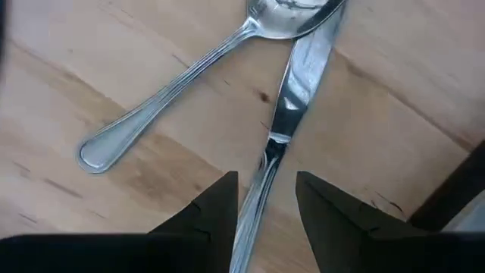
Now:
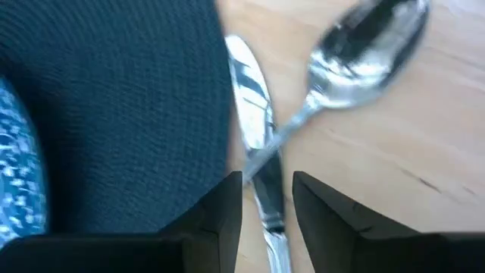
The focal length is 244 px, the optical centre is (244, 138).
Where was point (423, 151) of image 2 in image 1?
[194, 37]
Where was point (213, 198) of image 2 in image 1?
on the gripper
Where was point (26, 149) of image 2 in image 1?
out of view
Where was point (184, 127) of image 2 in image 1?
out of view
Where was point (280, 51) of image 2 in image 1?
out of view
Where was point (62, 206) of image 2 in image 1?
out of view
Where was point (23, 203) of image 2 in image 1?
out of view
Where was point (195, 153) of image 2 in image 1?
out of view
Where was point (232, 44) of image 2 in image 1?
out of view
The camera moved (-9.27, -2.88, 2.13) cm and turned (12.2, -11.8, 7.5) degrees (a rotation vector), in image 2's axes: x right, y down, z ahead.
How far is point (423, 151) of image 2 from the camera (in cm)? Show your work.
Match in image 1: (194, 37)
Lens distortion: small
Without the rotation = (194, 37) rotated by (-12.2, 11.8, -7.5) degrees = (238, 99)
Shift in x = 238 − 423 = -185 px
Pixels from centre = 238 − 244 = -6 px
Depth = (focal length × move right − pixels from centre × move ahead) ÷ shift = (244 × (-9.27) − (-6) × 2.13) ÷ (-185) = (-2261.88 − (-12.78)) ÷ (-185) = -2249.1 ÷ (-185) = 12.2 cm
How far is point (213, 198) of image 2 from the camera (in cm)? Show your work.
Match in image 1: it moves with the camera, so can't triangulate
Estimated depth ≈ 7.5 cm
